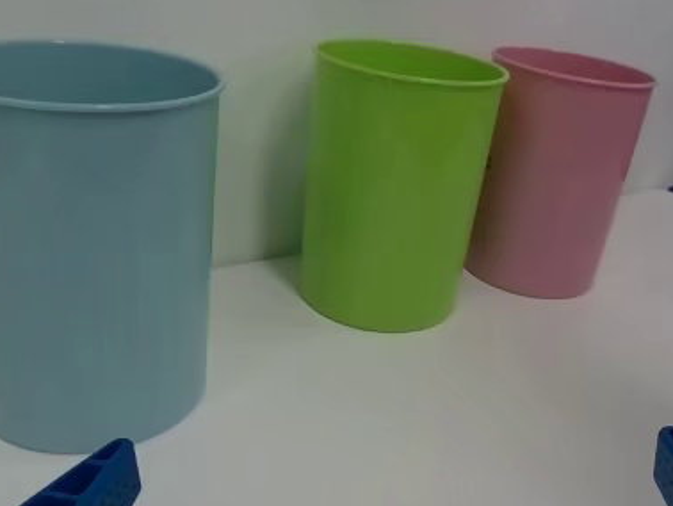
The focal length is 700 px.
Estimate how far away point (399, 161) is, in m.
0.519
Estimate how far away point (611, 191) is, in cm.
64.8
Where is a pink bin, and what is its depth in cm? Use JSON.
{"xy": [561, 152], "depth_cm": 61.3}
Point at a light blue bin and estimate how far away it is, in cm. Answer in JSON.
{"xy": [95, 204], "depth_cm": 36.1}
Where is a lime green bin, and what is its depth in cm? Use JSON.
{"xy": [397, 159], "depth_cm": 51.8}
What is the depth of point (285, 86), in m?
0.612
